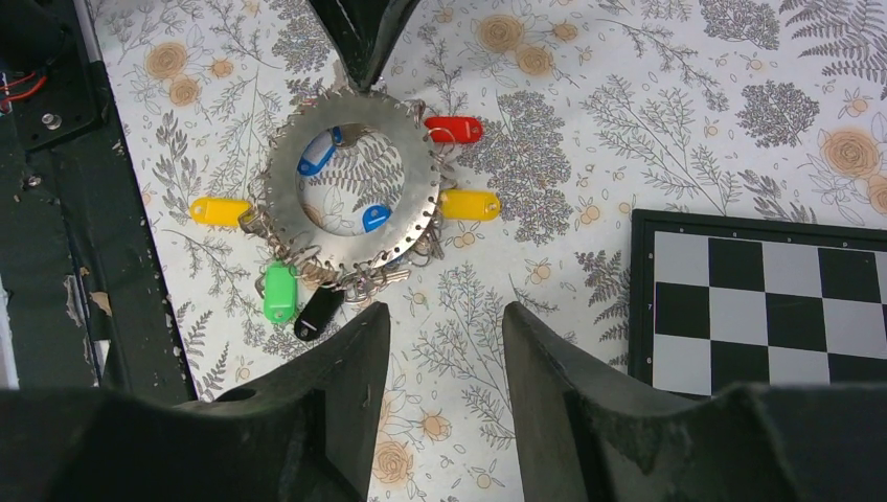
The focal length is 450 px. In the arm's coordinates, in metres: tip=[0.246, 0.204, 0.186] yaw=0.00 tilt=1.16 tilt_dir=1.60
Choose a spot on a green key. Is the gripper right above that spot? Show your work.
Green key: pixel (278, 307)
Spot straight below the gripper: (468, 352)
Offset right in the picture ≈ -0.140 m
Offset up in the picture ≈ 0.033 m
Picture right, in the arm's axes = (cos(yaw), sin(yaw)) = (cos(0.00), sin(0.00)) = (1.000, 0.000)
Picture up, in the arm's axes = (-sin(yaw), cos(yaw)) = (0.000, 1.000)
Move = offset right × picture right + offset up × picture up = -0.140 × (1.000, 0.000) + 0.033 × (0.000, 1.000) = (-0.140, 0.033) m
New position = tip + move = (0.246, 0.204) + (-0.140, 0.033) = (0.106, 0.237) m
Length of the move = √((-0.140)² + 0.033²) = 0.144 m
Lined up (within 0.02 m)? 0.144 ≥ 0.02, so no
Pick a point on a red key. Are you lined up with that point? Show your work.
Red key: pixel (454, 130)
Spot straight below the gripper: (468, 352)
Offset right in the picture ≈ -0.008 m
Offset up in the picture ≈ 0.171 m
Picture right, in the arm's axes = (cos(yaw), sin(yaw)) = (cos(0.00), sin(0.00)) = (1.000, 0.000)
Picture up, in the arm's axes = (-sin(yaw), cos(yaw)) = (0.000, 1.000)
Move = offset right × picture right + offset up × picture up = -0.008 × (1.000, 0.000) + 0.171 × (0.000, 1.000) = (-0.008, 0.171) m
New position = tip + move = (0.246, 0.204) + (-0.008, 0.171) = (0.238, 0.375) m
Length of the move = √((-0.008)² + 0.171²) = 0.171 m
Lined up (within 0.02 m)? 0.171 ≥ 0.02, so no
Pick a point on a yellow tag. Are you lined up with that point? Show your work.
Yellow tag: pixel (213, 211)
Spot straight below the gripper: (468, 352)
Offset right in the picture ≈ -0.200 m
Offset up in the picture ≈ 0.110 m
Picture right, in the arm's axes = (cos(yaw), sin(yaw)) = (cos(0.00), sin(0.00)) = (1.000, 0.000)
Picture up, in the arm's axes = (-sin(yaw), cos(yaw)) = (0.000, 1.000)
Move = offset right × picture right + offset up × picture up = -0.200 × (1.000, 0.000) + 0.110 × (0.000, 1.000) = (-0.200, 0.110) m
New position = tip + move = (0.246, 0.204) + (-0.200, 0.110) = (0.046, 0.314) m
Length of the move = √((-0.200)² + 0.110²) = 0.228 m
Lined up (within 0.02 m)? 0.228 ≥ 0.02, so no
